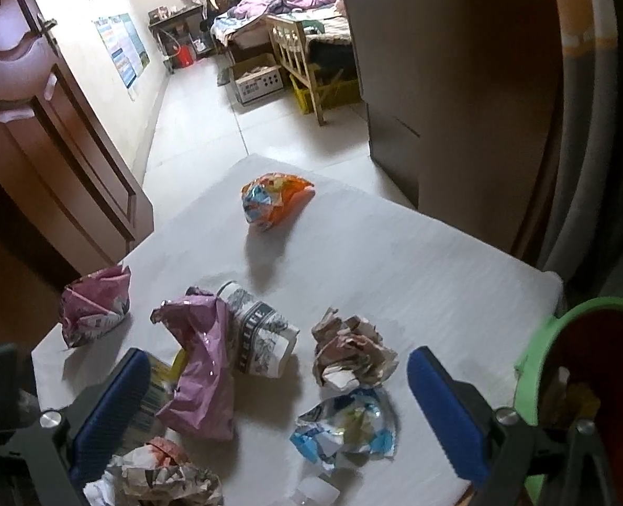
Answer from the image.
Operator: Can you tell how far the table near <413, 272> is from the camera? Roughly is fine.
Robot: 35 centimeters
Operator: So how far away from us is the brown crumpled wrapper near <349, 350> in this picture? Roughly is fine.
Robot: 26 centimeters
Operator: Find the depth of the purple wrapper near <198, 366>. Roughly is fine.
Robot: 25 centimeters
Operator: If I'm looking through this camera, how far away is the white printed pack near <263, 334>? Roughly is fine.
Robot: 27 centimeters
Operator: From where the camera sits, does the blue-white wrapper near <346, 428> lie nearer than point <285, 117>? Yes or no?
Robot: yes
Operator: Tell me how far into the scene point <406, 225> sits, measured from the camera. Roughly is fine.
Robot: 39 centimeters
